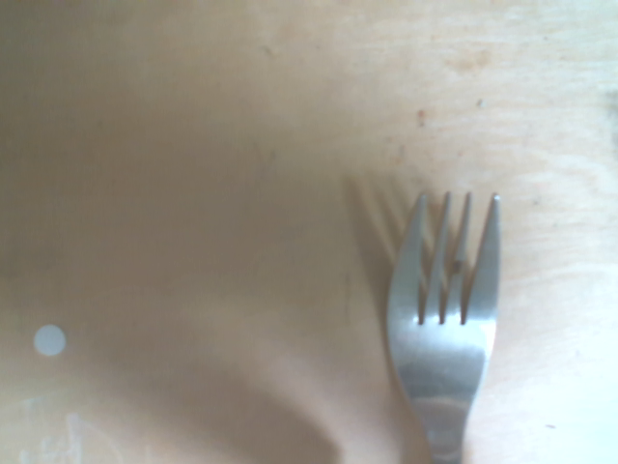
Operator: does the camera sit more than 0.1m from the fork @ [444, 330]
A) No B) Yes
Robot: B
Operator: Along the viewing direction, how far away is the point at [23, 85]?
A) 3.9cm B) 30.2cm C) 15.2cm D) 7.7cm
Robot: C
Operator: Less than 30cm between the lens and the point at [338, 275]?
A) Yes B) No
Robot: A
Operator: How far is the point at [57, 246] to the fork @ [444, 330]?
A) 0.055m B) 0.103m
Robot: B
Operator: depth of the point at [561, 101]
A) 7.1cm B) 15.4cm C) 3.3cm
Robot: B
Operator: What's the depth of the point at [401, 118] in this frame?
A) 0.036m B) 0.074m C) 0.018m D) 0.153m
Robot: D
